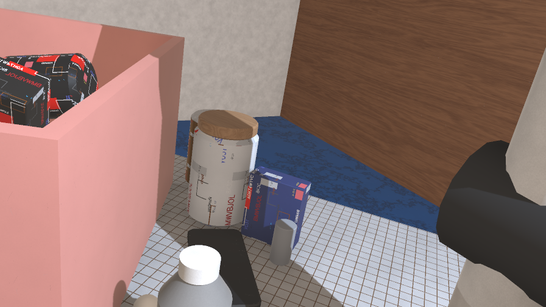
The jar at (221, 167) is how far from the camera, in centimeters? Roughly is fine.
Answer:
Approx. 53 cm
Give the depth of the box at (273, 203) relative to the camera. Measure in centimeters. Roughly is fine.
Answer:
Approx. 53 cm
Is the point at (10, 10) nearer the camera than the point at (542, 298), or is it the reverse?
Answer:
The point at (542, 298)
Say how far the box at (273, 203) is from the jar at (221, 167). Measure in centimeters. Roughly is fine.
Answer:
Approx. 8 cm
Distance between the cylinder at (283, 242) and the point at (61, 19) please
Measure in centimeters. Roughly is fine.
Answer:
Approx. 40 cm
What's the z-distance of the cylinder at (283, 242) from the camera, in centimeters? Roughly is fine.
Answer:
Approx. 50 cm
Estimate, in the real 3D scene, the distance from the point at (248, 169) to the point at (542, 298). Measure in centimeters. Roughly is fine.
Answer:
Approx. 37 cm
